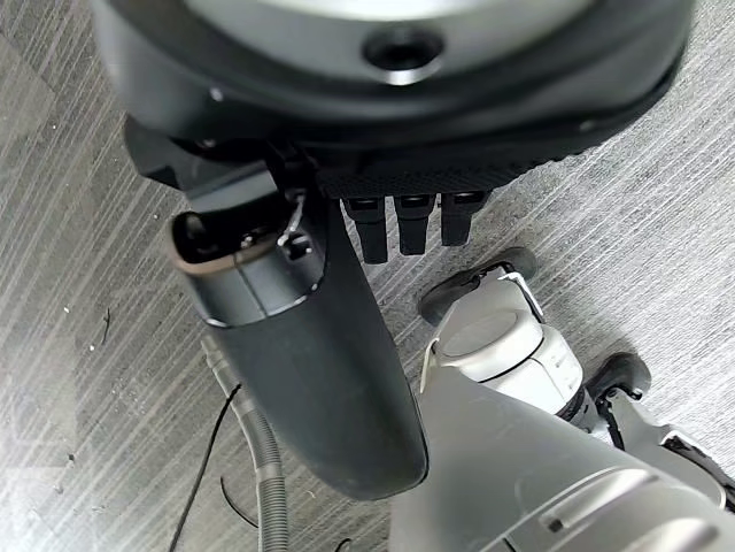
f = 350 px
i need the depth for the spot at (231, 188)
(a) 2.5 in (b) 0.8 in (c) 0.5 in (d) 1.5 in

(a)

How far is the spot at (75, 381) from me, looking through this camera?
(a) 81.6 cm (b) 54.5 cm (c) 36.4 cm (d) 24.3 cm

(a)

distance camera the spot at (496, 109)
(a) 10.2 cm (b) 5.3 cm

(b)

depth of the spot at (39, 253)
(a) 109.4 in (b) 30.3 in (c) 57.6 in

(b)

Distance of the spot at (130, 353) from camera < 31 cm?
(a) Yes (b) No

(b)

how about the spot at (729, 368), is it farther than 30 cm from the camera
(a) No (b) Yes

(b)

